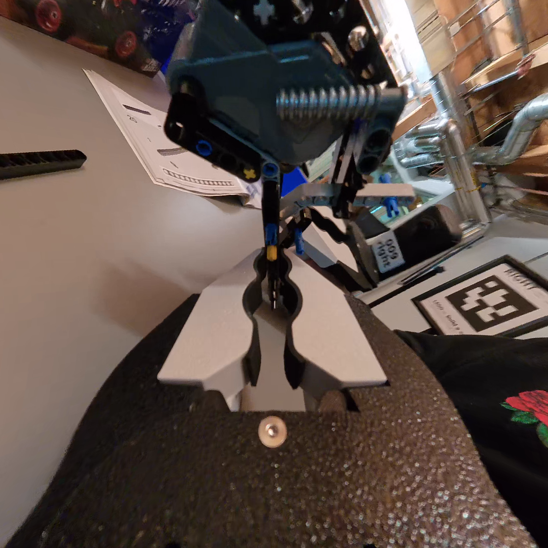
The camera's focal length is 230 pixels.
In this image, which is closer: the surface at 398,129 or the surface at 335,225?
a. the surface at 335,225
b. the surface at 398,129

a

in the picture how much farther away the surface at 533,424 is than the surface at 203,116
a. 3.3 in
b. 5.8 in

b

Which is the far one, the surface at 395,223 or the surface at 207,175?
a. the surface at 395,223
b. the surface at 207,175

a

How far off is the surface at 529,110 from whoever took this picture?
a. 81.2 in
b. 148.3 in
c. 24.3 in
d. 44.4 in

a

